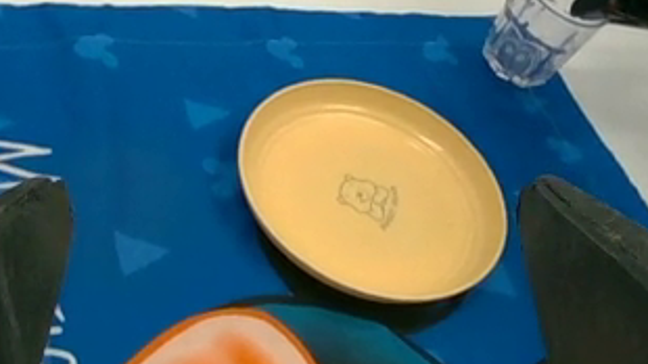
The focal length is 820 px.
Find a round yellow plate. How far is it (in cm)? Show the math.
Location: (364, 185)
Edge pixels: (244, 128), (498, 255)
Apparent size = sqrt((498 - 244)**2 + (255 - 128)**2) = 284 px
True size ~ 19.7 cm
Depth = focal length * true size / apparent size = 820 * 19.7 / 284 = 56.9 cm
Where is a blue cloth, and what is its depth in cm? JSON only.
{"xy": [126, 105], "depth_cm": 58.2}
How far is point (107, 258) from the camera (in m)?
0.492
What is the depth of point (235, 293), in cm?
50.3
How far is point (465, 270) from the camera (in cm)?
55.6
